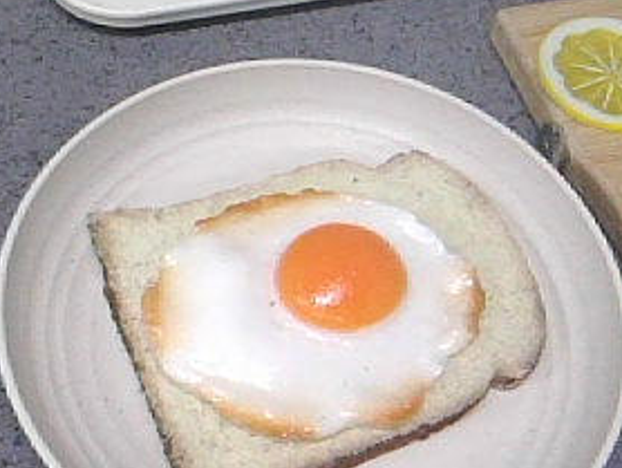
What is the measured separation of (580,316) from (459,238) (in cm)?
4.7

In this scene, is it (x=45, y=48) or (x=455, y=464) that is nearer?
(x=455, y=464)

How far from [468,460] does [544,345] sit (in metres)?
0.04

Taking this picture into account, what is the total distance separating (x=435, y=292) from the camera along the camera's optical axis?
13.73 inches

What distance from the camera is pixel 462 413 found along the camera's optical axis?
0.34 meters

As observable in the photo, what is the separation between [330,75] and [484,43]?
9.0 centimetres

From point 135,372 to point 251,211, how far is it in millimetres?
64

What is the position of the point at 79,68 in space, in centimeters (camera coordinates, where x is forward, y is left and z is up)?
(42.2, 9.0, 6.4)

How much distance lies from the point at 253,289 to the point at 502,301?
8.2 cm

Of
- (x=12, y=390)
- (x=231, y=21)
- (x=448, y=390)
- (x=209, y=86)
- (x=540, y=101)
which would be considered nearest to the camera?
(x=12, y=390)

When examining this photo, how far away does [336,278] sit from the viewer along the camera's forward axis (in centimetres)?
34.3

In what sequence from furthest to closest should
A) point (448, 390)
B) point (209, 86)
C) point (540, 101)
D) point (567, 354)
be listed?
point (540, 101)
point (209, 86)
point (567, 354)
point (448, 390)

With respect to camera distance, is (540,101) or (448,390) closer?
(448,390)

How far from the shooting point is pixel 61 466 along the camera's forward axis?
0.987 ft

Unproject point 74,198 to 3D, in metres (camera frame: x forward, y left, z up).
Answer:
(0.365, 0.079, 0.012)

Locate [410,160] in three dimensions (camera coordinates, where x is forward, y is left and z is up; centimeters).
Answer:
(38.5, -3.5, 2.6)

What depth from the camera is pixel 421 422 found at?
327 mm

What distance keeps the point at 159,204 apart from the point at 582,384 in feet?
0.50

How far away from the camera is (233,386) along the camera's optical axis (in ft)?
1.06

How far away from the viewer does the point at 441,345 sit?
0.34m

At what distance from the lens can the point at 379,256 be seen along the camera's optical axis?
34.8 centimetres

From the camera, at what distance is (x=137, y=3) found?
17.51 inches

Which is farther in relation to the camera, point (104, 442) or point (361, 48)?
point (361, 48)
